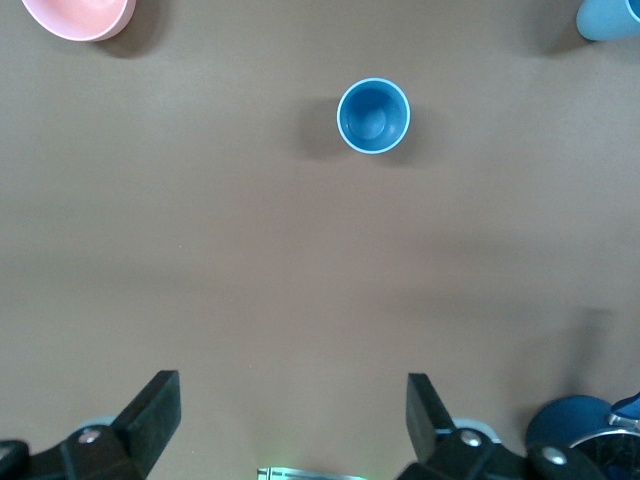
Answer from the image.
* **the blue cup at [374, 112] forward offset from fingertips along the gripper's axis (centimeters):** 37
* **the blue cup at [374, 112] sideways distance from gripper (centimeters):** right by 8
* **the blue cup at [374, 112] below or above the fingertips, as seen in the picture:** above
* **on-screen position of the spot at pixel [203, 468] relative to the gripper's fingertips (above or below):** below
